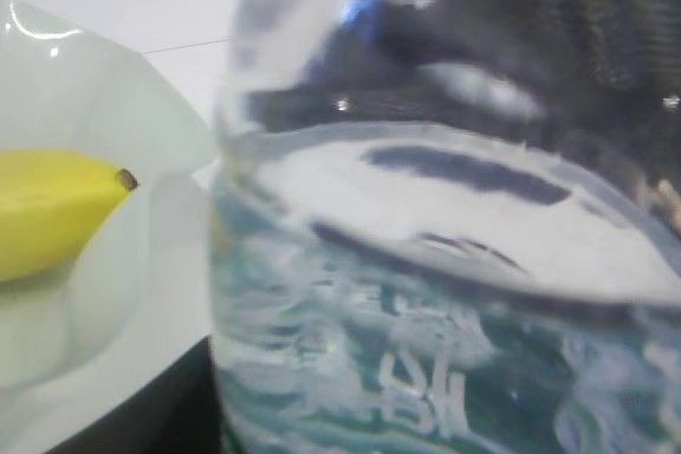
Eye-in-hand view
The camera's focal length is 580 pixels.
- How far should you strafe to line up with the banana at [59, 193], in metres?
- left by 0.088 m
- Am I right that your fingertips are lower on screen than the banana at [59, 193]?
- yes
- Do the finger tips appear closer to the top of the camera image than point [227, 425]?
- yes
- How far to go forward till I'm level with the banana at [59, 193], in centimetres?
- around 4.8 cm
